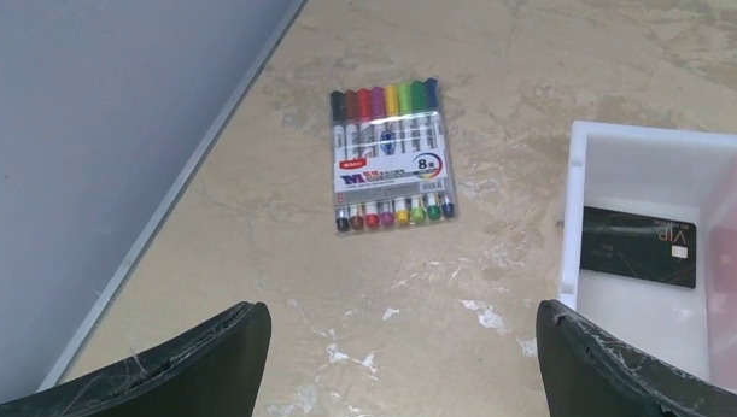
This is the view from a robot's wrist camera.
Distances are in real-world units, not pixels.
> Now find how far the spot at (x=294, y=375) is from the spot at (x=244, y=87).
about 0.312 m
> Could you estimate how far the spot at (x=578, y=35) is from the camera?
about 0.484 m
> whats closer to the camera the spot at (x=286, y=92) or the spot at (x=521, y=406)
the spot at (x=521, y=406)
